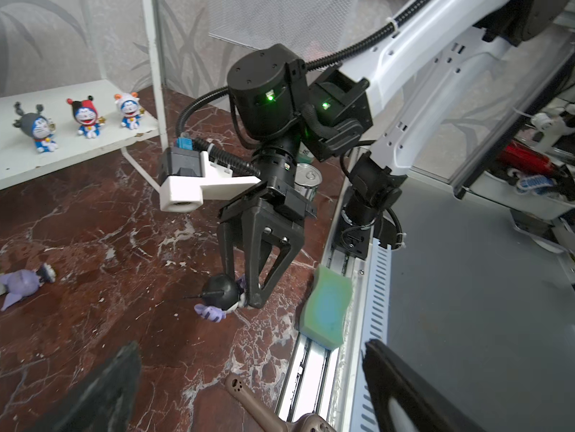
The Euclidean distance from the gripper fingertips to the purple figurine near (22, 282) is 40.5 centimeters.
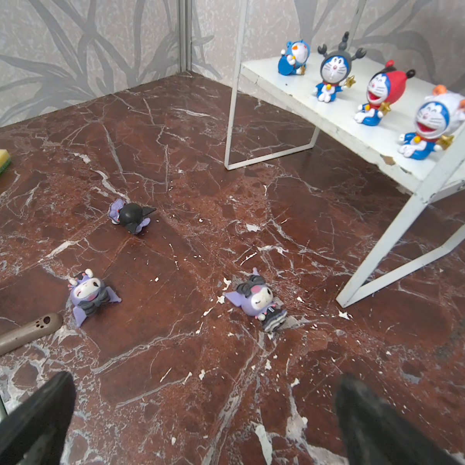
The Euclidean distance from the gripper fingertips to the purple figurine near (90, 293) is 22.0 centimeters.
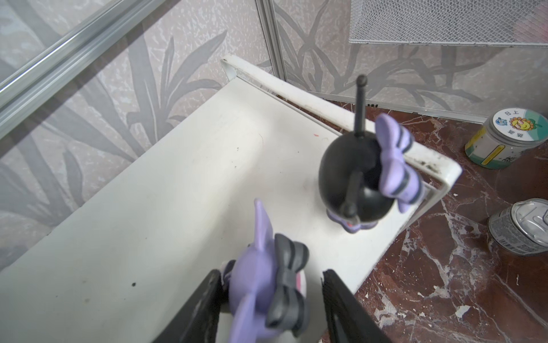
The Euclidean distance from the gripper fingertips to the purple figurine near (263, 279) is 2.1 centimeters.
